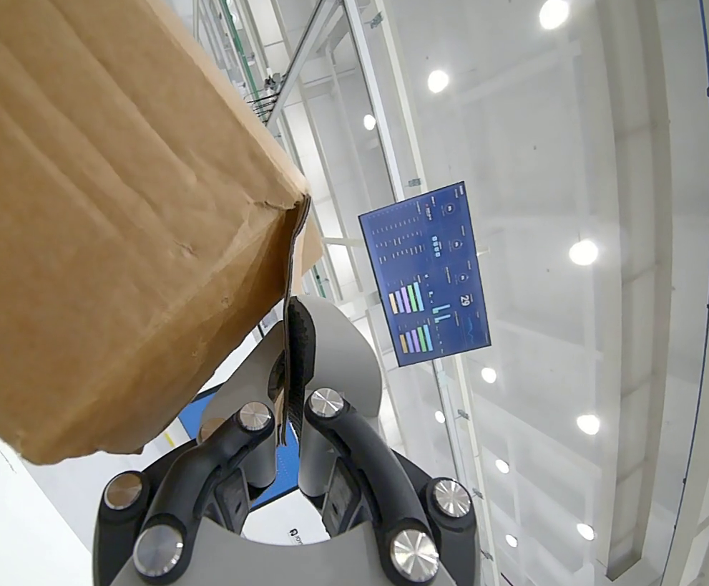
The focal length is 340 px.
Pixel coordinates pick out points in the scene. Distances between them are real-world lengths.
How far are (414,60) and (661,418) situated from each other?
14.703 ft

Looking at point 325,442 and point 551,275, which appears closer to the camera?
point 325,442

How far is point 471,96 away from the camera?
3627mm

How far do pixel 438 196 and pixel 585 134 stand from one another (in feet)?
5.48

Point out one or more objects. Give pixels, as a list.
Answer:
- carton (49, 212)

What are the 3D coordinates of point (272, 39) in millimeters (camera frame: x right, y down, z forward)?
(-1015, -3121, 4186)

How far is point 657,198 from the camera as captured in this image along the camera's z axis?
9.869ft

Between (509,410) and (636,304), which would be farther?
(509,410)

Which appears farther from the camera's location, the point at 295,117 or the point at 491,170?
the point at 295,117

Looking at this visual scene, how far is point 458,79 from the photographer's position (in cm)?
364.3

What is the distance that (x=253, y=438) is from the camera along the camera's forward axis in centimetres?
7.5

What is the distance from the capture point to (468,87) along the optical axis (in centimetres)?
360.9

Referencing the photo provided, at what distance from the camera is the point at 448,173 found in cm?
413.2

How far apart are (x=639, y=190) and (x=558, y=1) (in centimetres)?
158.4

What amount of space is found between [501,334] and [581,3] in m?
3.24

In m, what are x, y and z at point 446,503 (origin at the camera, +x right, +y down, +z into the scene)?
(0.019, 0.045, 0.072)

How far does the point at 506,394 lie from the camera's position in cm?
476.6

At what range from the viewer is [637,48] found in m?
2.58
